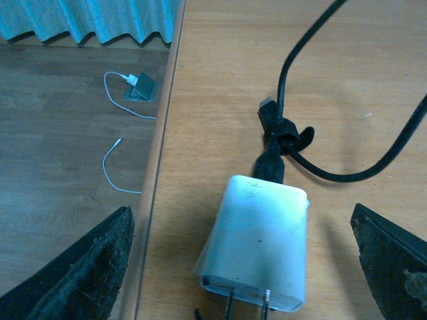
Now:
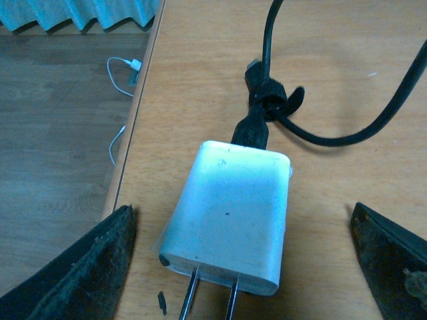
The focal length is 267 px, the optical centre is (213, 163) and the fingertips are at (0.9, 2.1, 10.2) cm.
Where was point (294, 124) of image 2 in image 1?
[306, 159]
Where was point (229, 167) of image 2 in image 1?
[258, 199]
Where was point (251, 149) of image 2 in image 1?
[275, 184]
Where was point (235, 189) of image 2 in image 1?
[264, 219]
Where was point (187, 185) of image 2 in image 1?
[222, 214]
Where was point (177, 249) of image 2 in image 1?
[220, 271]
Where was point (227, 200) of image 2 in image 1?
[259, 229]
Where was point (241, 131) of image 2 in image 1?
[262, 165]
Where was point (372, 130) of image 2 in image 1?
[375, 170]
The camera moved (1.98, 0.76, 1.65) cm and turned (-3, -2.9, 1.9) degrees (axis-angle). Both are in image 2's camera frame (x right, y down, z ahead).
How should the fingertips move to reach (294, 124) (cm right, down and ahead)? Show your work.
In image 1: (306, 159)
Lens distortion: small
Corrected for the turn = (306, 159) rotated by (3, 2.9, -1.9) degrees = (321, 141)
Shift in x = 321 − 294 = 27 px
Pixels from centre = 321 − 213 = 108 px
Depth = (focal length × move right − pixels from centre × move ahead) / shift = (267 × 1.98 − 108 × 1.65) / 27 = (528.66 − 178.2) / 27 = 350.46 / 27 = 13.0 cm
Right of the camera = (x − centre x) × depth / focal length = (294 − 213) × 13.0 / 267 = 3.9 cm
Down from the camera = (y − centre y) × depth / focal length = (124 − 163) × 13.0 / 267 = -1.9 cm
From the fingertips = (right, down, depth) − fingertips = (3.9, -1.9, 13.0) − (0.9, 2.1, 10.2) = (3.0, -4.0, 2.8) cm
Between the fingers? no
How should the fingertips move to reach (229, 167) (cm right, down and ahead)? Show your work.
In image 1: (258, 199)
Lens distortion: small
Corrected for the turn = (258, 199) rotated by (3, 2.9, -1.9) degrees = (273, 183)
Shift in x = 273 − 229 = 44 px
Pixels from centre = 273 − 213 = 60 px
Depth = (focal length × move right − pixels from centre × move ahead) / shift = (267 × 1.98 − 60 × 1.65) / 44 = (528.66 − 99) / 44 = 429.66 / 44 = 9.8 cm
Right of the camera = (x − centre x) × depth / focal length = (229 − 213) × 9.8 / 267 = 0.6 cm
Down from the camera = (y − centre y) × depth / focal length = (167 − 163) × 9.8 / 267 = 0.1 cm
From the fingertips = (right, down, depth) − fingertips = (0.6, 0.1, 9.8) − (0.9, 2.1, 10.2) = (-0.3, -2.0, -0.4) cm
Between the fingers? no
